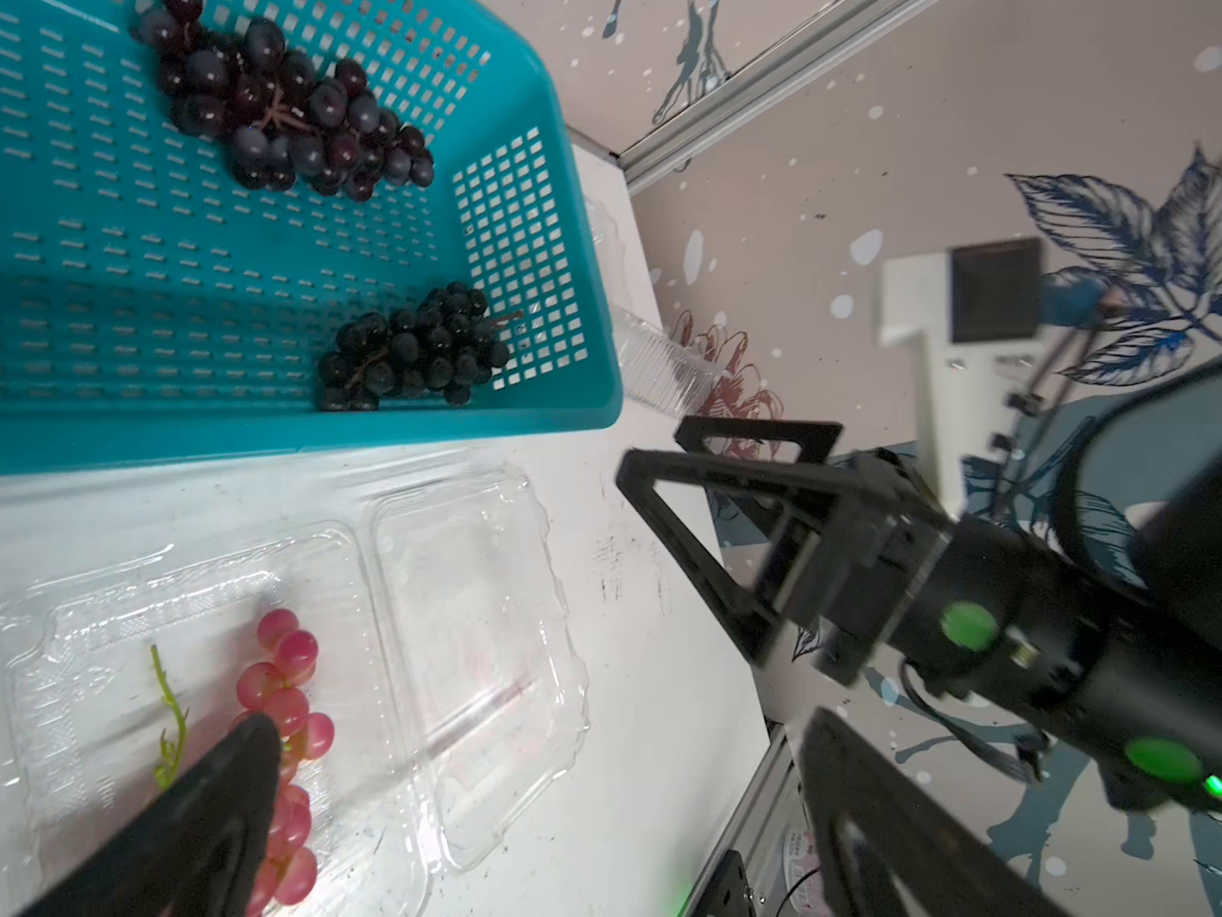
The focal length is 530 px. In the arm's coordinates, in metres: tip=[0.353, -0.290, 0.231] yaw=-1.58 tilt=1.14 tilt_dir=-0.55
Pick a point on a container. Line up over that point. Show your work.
Container: pixel (447, 652)
Spot straight below the gripper: (159, 710)
Error right in the picture ≈ 0.152 m
Error up in the picture ≈ 0.028 m
Picture right, in the arm's axes = (cos(yaw), sin(yaw)) = (cos(-1.58), sin(-1.58)) = (-0.009, -1.000)
Picture up, in the arm's axes = (-sin(yaw), cos(yaw)) = (1.000, -0.009)
Move = error right × picture right + error up × picture up = 0.152 × (-0.009, -1.000) + 0.028 × (1.000, -0.009) = (0.027, -0.152) m
Target = tip + move = (0.353, -0.290) + (0.027, -0.152) = (0.380, -0.442) m
Length of the move = √(0.027² + (-0.152)²) = 0.154 m
Lined up before the move (within 0.02 m)? 0.154 ≥ 0.02, so no
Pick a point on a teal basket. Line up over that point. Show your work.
Teal basket: pixel (53, 302)
Spot straight below the gripper: (159, 710)
Error right in the picture ≈ -0.079 m
Error up in the picture ≈ 0.148 m
Picture right, in the arm's axes = (cos(yaw), sin(yaw)) = (cos(-1.58), sin(-1.58)) = (-0.009, -1.000)
Picture up, in the arm's axes = (-sin(yaw), cos(yaw)) = (1.000, -0.009)
Move = error right × picture right + error up × picture up = -0.079 × (-0.009, -1.000) + 0.148 × (1.000, -0.009) = (0.149, 0.078) m
Target = tip + move = (0.353, -0.290) + (0.149, 0.078) = (0.502, -0.212) m
Length of the move = √(0.149² + 0.078²) = 0.168 m
Lined up before the move (within 0.02 m)? 0.168 ≥ 0.02, so no
